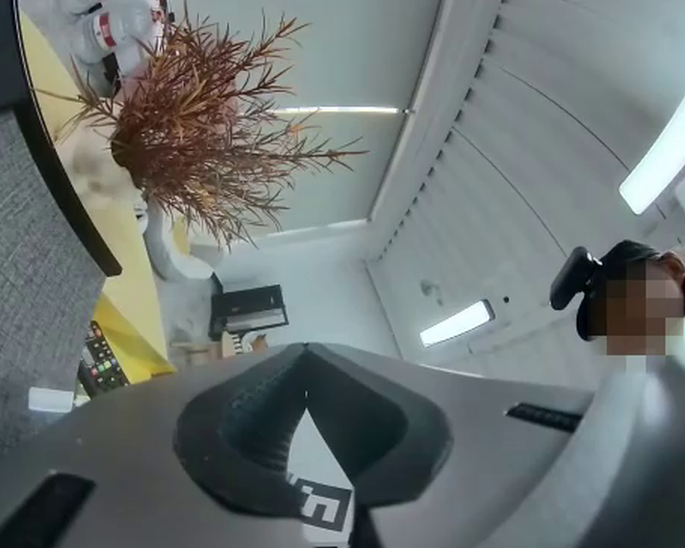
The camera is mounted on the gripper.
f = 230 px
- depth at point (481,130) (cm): 171.8
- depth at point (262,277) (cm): 361.8
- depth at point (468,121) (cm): 179.6
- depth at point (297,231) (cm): 312.8
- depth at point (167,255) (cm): 135.1
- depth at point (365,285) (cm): 411.9
